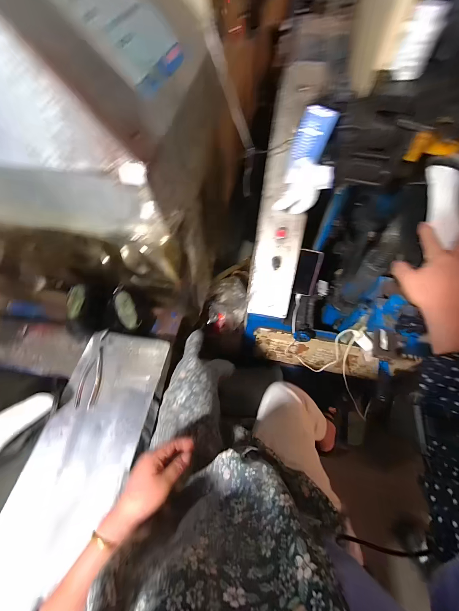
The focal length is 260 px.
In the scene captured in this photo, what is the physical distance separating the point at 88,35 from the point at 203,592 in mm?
688

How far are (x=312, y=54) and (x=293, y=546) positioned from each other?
5.014 ft

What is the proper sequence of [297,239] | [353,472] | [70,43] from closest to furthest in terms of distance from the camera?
[70,43], [297,239], [353,472]

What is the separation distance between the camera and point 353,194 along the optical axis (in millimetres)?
904

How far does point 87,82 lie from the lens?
0.361m

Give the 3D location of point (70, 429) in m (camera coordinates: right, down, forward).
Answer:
(-0.361, 0.282, 0.596)

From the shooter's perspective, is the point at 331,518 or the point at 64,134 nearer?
the point at 64,134

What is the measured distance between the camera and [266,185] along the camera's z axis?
2.702 feet

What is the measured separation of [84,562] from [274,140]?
1.008 metres

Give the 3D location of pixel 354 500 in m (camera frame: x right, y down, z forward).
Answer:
(0.540, 0.846, 1.133)

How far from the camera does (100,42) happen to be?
395mm

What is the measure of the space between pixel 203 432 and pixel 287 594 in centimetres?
35.4

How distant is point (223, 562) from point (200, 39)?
0.913 meters

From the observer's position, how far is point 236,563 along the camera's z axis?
0.262 m

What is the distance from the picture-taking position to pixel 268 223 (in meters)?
0.826

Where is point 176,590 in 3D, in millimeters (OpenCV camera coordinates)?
(-46, 246, 226)

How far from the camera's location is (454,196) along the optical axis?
0.467m

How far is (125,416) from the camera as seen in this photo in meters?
0.608

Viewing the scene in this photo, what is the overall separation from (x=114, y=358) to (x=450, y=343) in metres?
0.688

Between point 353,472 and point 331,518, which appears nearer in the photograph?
point 331,518

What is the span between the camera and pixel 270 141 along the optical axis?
0.815 m

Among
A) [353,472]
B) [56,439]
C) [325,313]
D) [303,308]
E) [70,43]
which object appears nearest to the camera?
[70,43]

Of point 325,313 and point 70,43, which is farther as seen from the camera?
point 325,313
